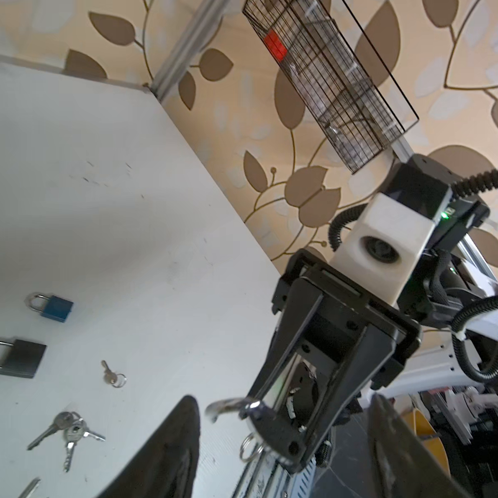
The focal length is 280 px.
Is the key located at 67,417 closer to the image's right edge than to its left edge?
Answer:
No
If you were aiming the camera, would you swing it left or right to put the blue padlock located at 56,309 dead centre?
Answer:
Left
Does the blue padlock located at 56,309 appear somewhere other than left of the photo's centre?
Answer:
No
